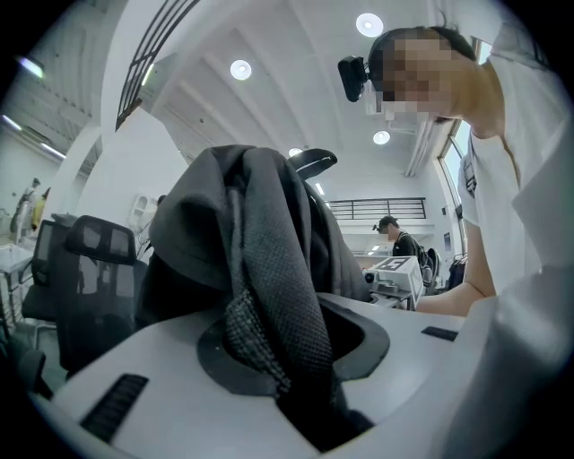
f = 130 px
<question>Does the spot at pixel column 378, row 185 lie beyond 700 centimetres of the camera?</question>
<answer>no</answer>
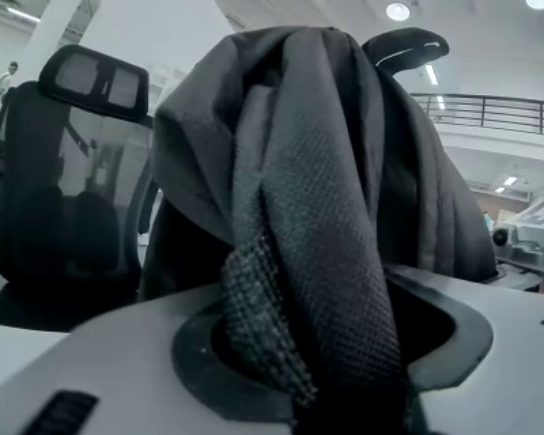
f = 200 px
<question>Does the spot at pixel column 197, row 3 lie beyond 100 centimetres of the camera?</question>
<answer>yes</answer>
